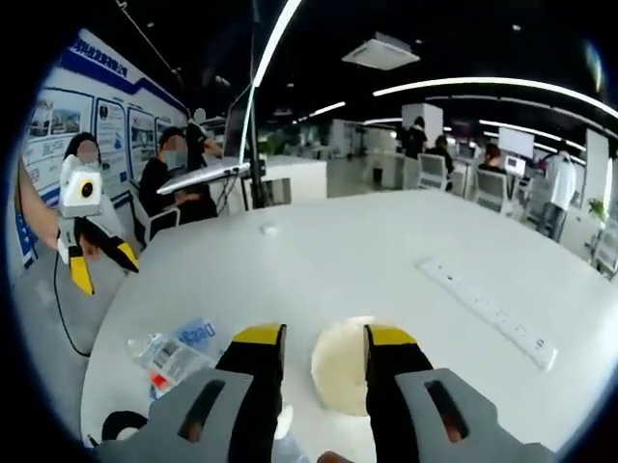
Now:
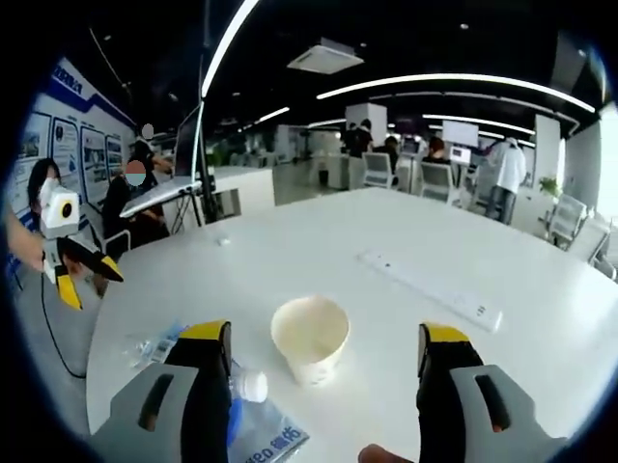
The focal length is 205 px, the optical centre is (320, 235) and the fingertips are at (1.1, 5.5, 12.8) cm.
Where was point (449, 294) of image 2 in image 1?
[511, 322]
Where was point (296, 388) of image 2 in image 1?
[322, 413]
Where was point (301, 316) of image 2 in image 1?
[352, 333]
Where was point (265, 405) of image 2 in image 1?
[283, 440]
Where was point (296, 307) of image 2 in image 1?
[348, 324]
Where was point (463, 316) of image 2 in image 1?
[521, 349]
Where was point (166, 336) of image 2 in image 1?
[182, 332]
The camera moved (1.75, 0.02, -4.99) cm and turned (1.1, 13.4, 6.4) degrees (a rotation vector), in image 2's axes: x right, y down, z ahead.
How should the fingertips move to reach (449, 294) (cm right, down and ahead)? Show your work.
In image 1: (511, 322)
Lens distortion: too large to triangulate
Depth by eye ≈ 28.2 cm
Right of the camera ≈ 21.4 cm
Down from the camera ≈ 9.9 cm
From the fingertips = (right, down, depth) - fingertips = (21.4, 9.9, 28.2) - (1.1, 5.5, 12.8) = (20.3, 4.4, 15.4) cm
If I closed now, would that point be between the fingertips? no
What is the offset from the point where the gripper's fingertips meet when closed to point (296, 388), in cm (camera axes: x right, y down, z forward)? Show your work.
In image 1: (322, 413)
Lens distortion: too large to triangulate
Depth by eye ≈ 16.8 cm
Right of the camera ≈ -2.5 cm
Down from the camera ≈ 15.9 cm
From the fingertips = (right, down, depth) - fingertips = (-2.5, 15.9, 16.8) - (1.1, 5.5, 12.8) = (-3.6, 10.4, 4.0) cm
If I closed now, would that point be between the fingertips? no
